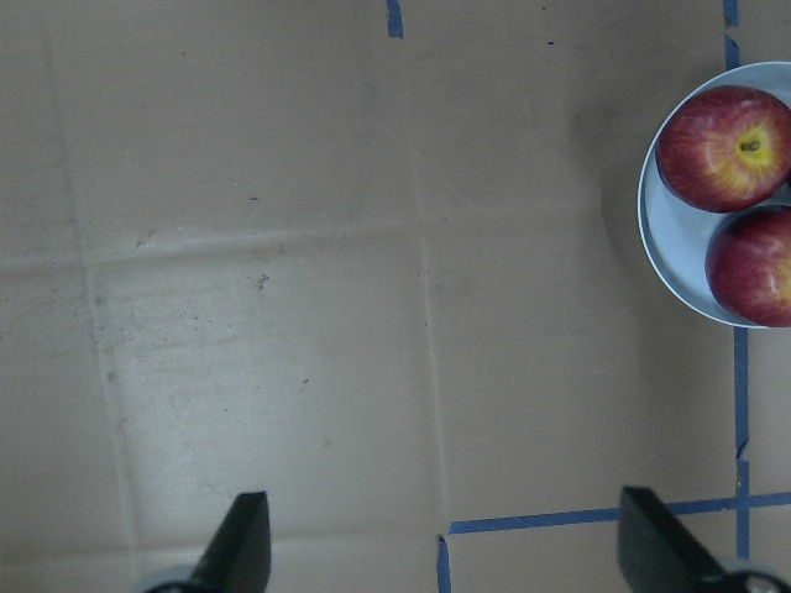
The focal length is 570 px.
From the wrist cam's viewpoint, getting the tool on the apple at (x=723, y=147) means going up.
Measured left/right from the fingertips, the apple at (x=723, y=147) sits 0.180 m to the right.
From the lens, the apple at (x=723, y=147) is about 0.341 m away.
